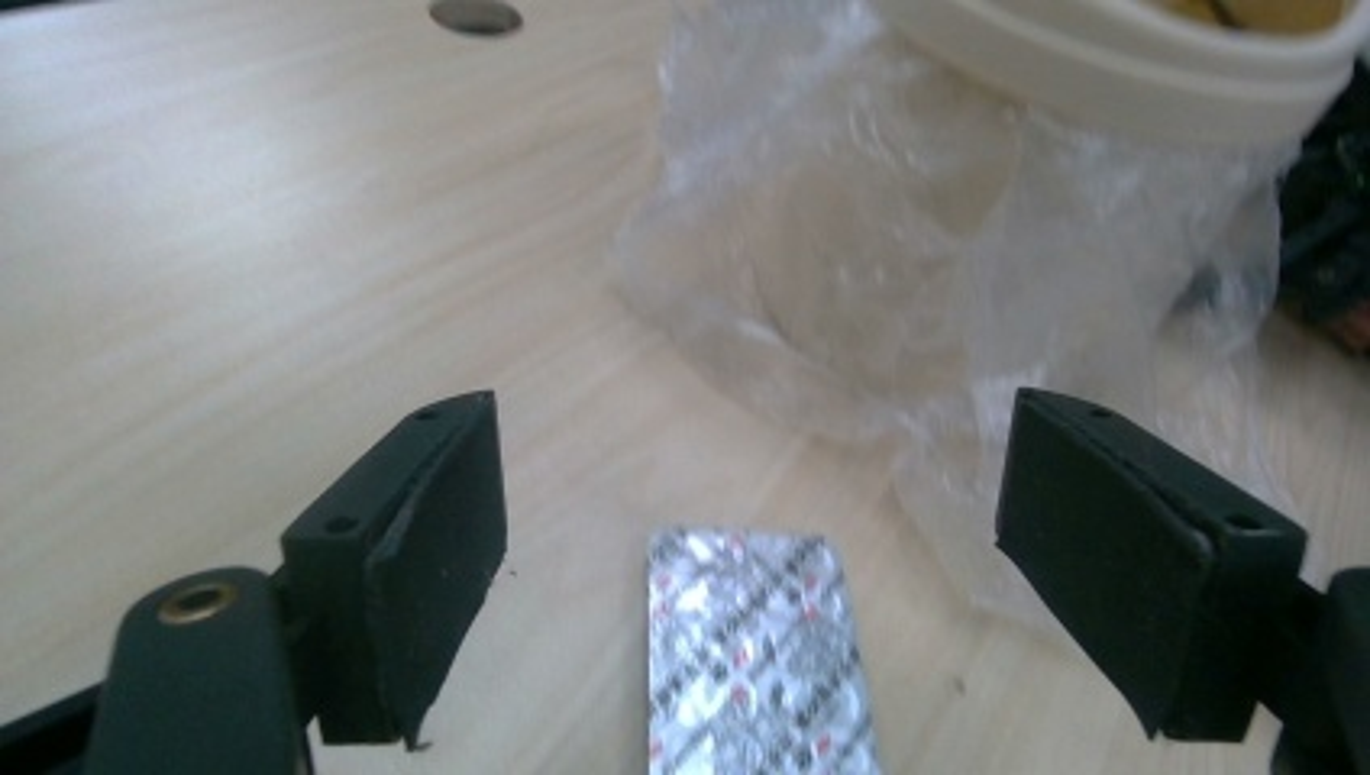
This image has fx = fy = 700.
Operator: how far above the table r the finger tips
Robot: 99 mm
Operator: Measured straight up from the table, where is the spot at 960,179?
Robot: 96 mm
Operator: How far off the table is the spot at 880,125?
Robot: 98 mm
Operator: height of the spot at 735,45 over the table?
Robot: 91 mm
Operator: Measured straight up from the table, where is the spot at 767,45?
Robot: 98 mm
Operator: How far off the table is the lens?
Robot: 188 mm
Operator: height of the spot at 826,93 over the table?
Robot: 98 mm
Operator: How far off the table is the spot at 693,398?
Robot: 0 mm
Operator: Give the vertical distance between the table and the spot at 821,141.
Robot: 86 mm
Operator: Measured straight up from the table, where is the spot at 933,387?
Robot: 38 mm
